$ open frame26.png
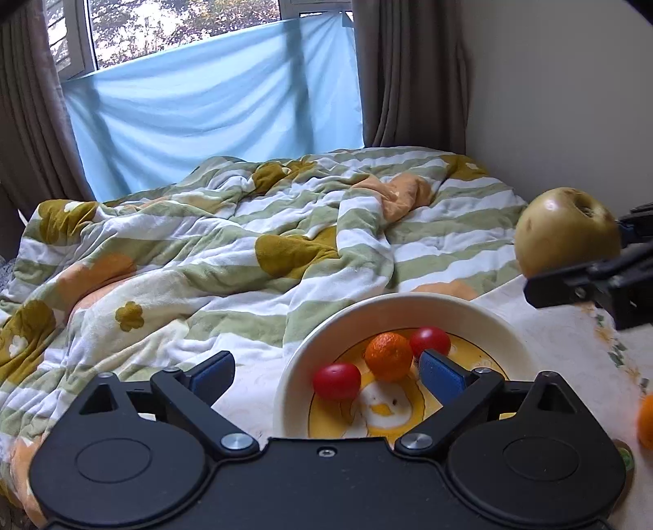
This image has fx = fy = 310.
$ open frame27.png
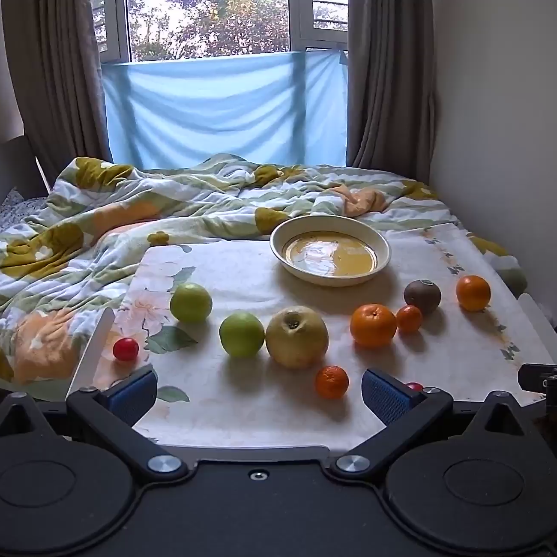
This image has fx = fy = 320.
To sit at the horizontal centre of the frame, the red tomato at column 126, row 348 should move right.
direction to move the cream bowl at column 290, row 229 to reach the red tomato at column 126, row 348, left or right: left
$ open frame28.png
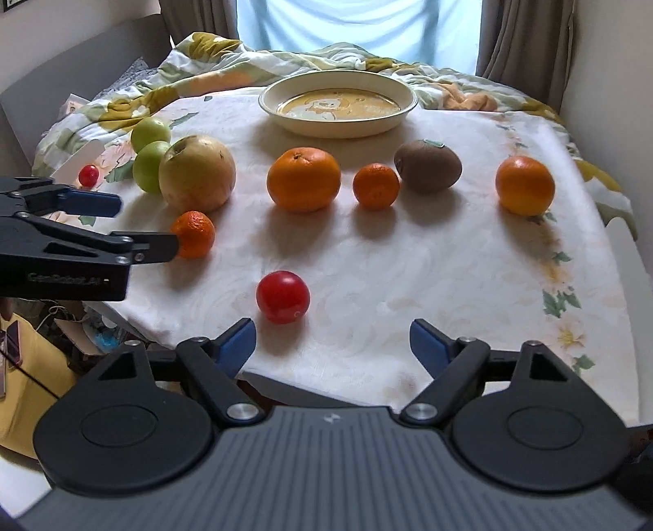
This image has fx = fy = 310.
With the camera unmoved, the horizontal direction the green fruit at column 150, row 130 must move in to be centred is right.
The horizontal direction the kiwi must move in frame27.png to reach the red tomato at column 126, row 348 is left.
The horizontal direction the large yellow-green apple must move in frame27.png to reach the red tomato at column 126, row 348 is left.
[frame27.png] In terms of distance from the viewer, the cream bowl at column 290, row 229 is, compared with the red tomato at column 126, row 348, farther.
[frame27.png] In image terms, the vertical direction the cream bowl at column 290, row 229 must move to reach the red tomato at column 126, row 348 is down.
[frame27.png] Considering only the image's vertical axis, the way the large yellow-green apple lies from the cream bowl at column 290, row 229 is down.
